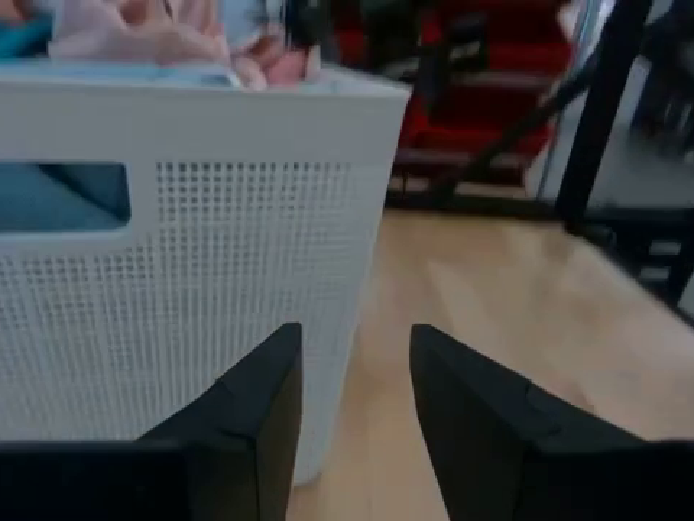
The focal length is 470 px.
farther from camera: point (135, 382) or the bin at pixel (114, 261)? Point (135, 382) sits farther back.
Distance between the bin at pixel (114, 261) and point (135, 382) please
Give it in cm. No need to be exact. About 6 cm, straight-line.
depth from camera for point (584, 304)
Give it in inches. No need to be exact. Looks like 20 in.
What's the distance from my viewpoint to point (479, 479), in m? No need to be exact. Around 0.08 m.
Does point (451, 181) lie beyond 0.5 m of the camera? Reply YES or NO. YES
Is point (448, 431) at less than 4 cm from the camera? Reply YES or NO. NO
